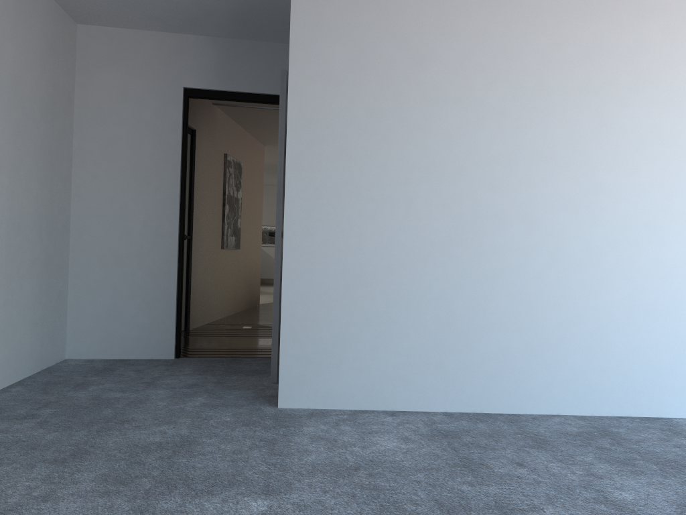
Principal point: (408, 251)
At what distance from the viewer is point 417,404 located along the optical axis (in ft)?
10.6

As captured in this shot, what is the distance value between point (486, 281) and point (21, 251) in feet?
9.32

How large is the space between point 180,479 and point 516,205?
2110 mm

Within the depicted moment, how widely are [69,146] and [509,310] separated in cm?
341

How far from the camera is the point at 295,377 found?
10.6ft

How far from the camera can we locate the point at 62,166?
4.22 metres

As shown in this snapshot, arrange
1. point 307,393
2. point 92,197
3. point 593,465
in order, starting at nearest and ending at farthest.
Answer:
point 593,465 → point 307,393 → point 92,197

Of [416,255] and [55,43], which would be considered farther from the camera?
[55,43]

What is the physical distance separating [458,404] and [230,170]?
515cm

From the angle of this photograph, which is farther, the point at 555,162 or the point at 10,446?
the point at 555,162

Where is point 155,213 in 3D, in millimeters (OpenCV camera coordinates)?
(-1930, -290, 4501)

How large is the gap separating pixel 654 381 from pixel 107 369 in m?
3.55

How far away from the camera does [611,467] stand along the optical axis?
2449 mm

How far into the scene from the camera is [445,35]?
325cm

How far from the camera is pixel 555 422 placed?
3.11 m

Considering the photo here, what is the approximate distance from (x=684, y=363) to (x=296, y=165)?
7.90 ft

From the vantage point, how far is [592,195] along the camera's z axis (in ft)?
10.7

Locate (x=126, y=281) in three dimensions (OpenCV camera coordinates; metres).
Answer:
(-2.13, 0.23, 4.47)

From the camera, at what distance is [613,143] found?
3273 mm

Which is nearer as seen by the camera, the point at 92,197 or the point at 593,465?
the point at 593,465

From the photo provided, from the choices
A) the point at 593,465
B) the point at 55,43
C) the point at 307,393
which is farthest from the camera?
the point at 55,43

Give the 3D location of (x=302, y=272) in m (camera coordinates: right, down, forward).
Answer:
(-0.58, 0.11, 3.22)

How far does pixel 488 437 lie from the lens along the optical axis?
2.81 metres
